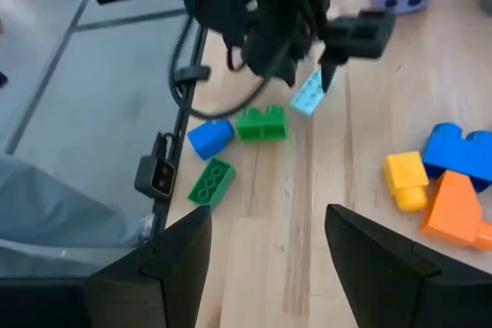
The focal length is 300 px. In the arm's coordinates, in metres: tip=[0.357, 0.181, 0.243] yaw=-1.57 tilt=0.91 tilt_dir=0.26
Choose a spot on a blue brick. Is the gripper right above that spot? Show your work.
Blue brick: pixel (471, 155)
Where the gripper would land: (320, 287)
Error right in the image: about 0.163 m
Error up in the image: about 0.112 m
Image right, in the arm's axes = (cos(yaw), sin(yaw)) = (cos(-1.57), sin(-1.57)) = (0.001, -1.000)
Image up, in the arm's axes = (-sin(yaw), cos(yaw)) = (1.000, 0.001)
Move = error right * image right + error up * image up = 0.163 * (0.001, -1.000) + 0.112 * (1.000, 0.001) = (0.112, -0.163) m
Target = tip + move = (0.357, 0.181) + (0.112, -0.163) = (0.469, 0.018) m
Length of the move = sqrt(0.112^2 + (-0.163)^2) = 0.198 m
Lined up (within 0.02 m)? 0.198 >= 0.02, so no
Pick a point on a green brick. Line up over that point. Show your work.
Green brick: pixel (216, 178)
Where the gripper would land: (320, 287)
Error right in the image: about -0.109 m
Error up in the image: about 0.129 m
Image right, in the arm's axes = (cos(yaw), sin(yaw)) = (cos(-1.57), sin(-1.57)) = (0.001, -1.000)
Image up, in the arm's axes = (-sin(yaw), cos(yaw)) = (1.000, 0.001)
Move = error right * image right + error up * image up = -0.109 * (0.001, -1.000) + 0.129 * (1.000, 0.001) = (0.129, 0.109) m
Target = tip + move = (0.357, 0.181) + (0.129, 0.109) = (0.486, 0.290) m
Length of the move = sqrt(0.129^2 + 0.109^2) = 0.169 m
Lined up before the move (within 0.02 m)? 0.169 >= 0.02, so no
